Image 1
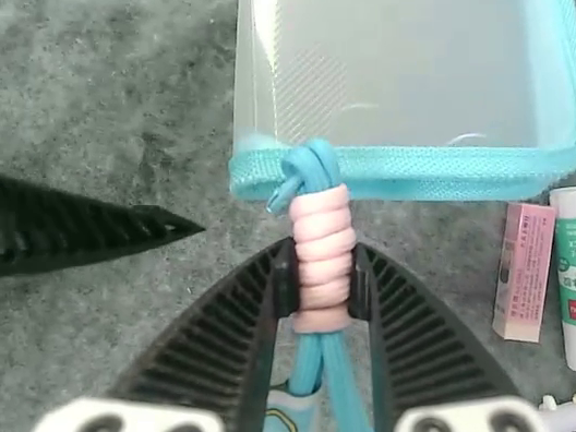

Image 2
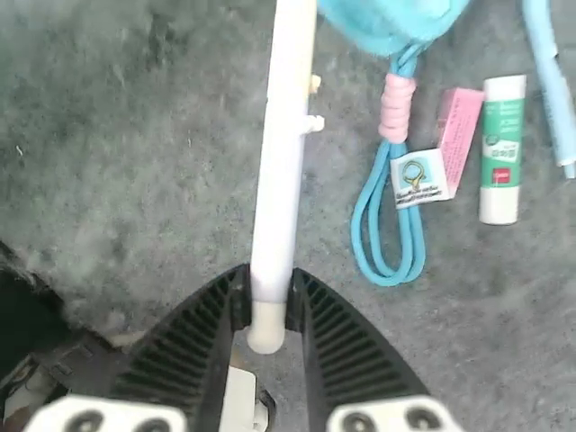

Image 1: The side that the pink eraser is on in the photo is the right.
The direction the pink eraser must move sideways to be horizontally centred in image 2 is left.
